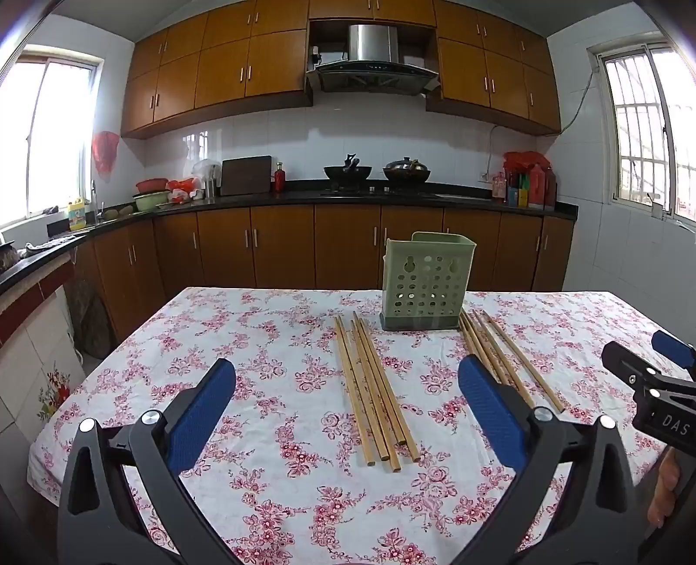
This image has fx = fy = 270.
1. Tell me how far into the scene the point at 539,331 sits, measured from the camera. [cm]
38.8 centimetres
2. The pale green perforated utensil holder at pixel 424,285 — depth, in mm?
384 millimetres
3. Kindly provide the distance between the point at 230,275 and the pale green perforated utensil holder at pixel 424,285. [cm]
148.9 centimetres
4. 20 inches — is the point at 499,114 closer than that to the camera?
no
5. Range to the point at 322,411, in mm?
254 millimetres
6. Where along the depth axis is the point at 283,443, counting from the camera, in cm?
21.1 centimetres
